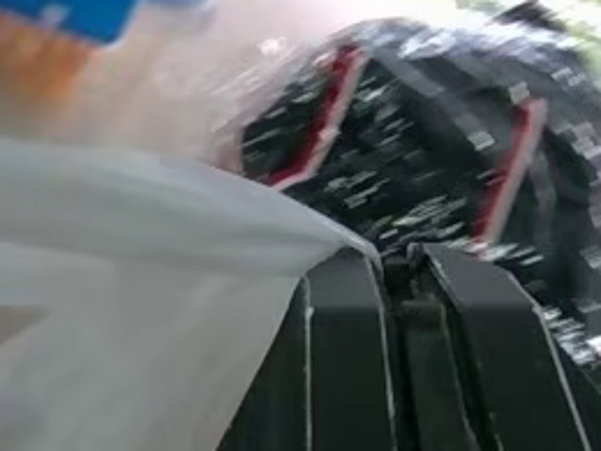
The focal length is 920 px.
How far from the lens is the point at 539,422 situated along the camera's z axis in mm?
65

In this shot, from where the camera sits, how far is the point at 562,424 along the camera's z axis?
66 millimetres

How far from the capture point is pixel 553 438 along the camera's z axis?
0.211ft

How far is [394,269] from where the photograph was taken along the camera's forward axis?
3.86 inches

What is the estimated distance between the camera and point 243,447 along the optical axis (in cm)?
6.7

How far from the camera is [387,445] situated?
6.3cm
